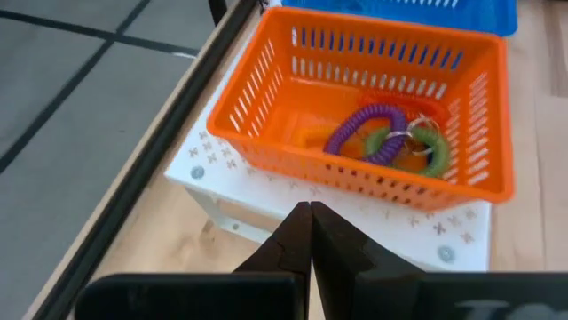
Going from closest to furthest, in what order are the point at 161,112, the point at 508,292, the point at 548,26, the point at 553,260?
1. the point at 508,292
2. the point at 553,260
3. the point at 161,112
4. the point at 548,26

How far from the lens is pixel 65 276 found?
29.9cm

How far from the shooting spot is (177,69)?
164.8 cm

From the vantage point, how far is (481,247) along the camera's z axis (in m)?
0.169

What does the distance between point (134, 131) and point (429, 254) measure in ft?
5.119

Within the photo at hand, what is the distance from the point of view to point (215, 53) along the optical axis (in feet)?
1.489

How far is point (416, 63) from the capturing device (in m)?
0.200

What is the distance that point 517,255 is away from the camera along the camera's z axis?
11.49 inches

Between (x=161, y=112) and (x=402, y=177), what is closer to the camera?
(x=402, y=177)

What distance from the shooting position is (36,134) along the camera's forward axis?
58.69 inches

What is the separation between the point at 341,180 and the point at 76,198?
1.496 metres

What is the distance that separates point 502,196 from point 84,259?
0.375 meters

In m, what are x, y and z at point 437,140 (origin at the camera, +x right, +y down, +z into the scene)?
(0.101, -0.015, 0.190)

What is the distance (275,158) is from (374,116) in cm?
8.1

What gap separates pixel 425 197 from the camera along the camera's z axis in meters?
0.164

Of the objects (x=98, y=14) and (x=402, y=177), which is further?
(x=98, y=14)

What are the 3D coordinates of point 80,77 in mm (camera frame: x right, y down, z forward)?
(-1216, -502, 1681)

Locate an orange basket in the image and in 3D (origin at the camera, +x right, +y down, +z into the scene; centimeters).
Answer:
(265, 116), at (-1.6, -3.7, 22.7)
